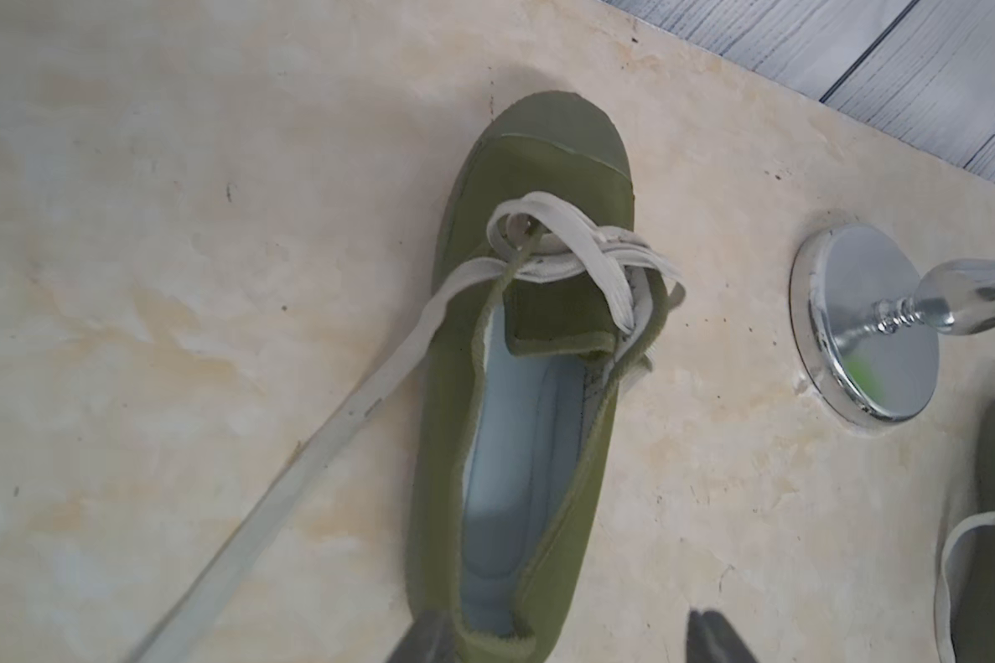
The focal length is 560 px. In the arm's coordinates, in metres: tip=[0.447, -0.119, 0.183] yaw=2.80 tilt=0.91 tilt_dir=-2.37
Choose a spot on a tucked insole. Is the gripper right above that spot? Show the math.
Tucked insole: pixel (527, 437)
Going straight down, the gripper lands at: (351, 553)
Offset right in the picture ≈ 0.068 m
Offset up in the picture ≈ 0.045 m
Picture right, in the arm's axes = (cos(yaw), sin(yaw)) = (cos(2.80), sin(2.80)) = (-0.942, 0.335)
Picture up, in the arm's axes = (-sin(yaw), cos(yaw)) = (-0.335, -0.942)
Move = offset right * picture right + offset up * picture up = 0.068 * (-0.942, 0.335) + 0.045 * (-0.335, -0.942) = (-0.079, -0.020) m
Target = tip + move = (0.447, -0.119) + (-0.079, -0.020) = (0.368, -0.139) m
Length of the move = sqrt((-0.079)^2 + (-0.020)^2) = 0.081 m
Lined up (within 0.02 m)? 0.081 >= 0.02, so no
